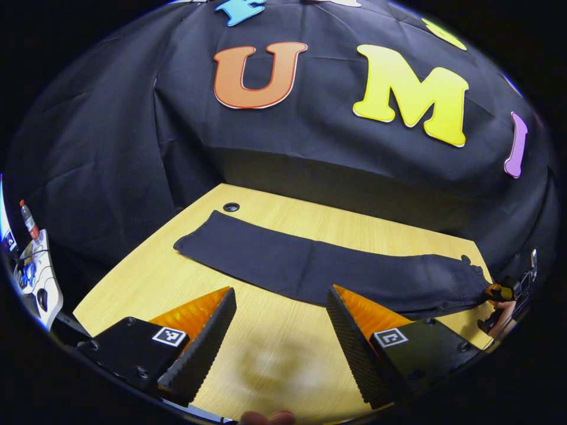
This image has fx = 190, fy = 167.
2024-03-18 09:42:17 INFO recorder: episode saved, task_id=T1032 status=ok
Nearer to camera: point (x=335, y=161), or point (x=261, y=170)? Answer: I'd say point (x=335, y=161).
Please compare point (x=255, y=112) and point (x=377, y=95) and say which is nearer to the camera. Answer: Point (x=377, y=95) is nearer the lens.
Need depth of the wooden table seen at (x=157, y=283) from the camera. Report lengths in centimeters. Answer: It's about 31.2 cm away.
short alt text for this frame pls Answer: Gripper over dark cloth on table
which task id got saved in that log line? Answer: T1032
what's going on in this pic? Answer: A gripper with two jaws is held over a light wood table with a long piece of dark fabric laid across it, in front of a black drape with colourful letters.
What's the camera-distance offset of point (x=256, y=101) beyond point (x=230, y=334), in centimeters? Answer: Around 19.1 cm deeper.
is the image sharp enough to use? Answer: Yes, it's mostly clear, with strong fisheye distortion and dark corners.
